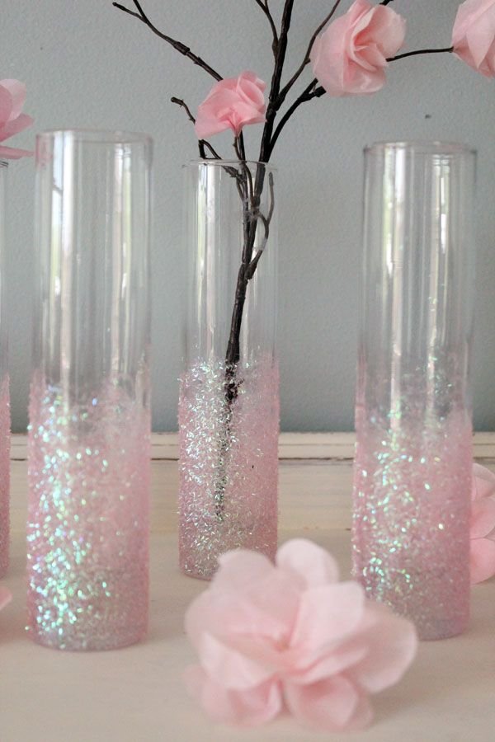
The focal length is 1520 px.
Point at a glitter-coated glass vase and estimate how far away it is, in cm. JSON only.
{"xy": [89, 394], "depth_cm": 58.2}
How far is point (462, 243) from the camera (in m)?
0.611
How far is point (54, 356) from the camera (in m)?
0.585
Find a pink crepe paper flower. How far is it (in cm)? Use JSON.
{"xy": [293, 641], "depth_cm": 53.1}
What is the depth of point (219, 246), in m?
0.685
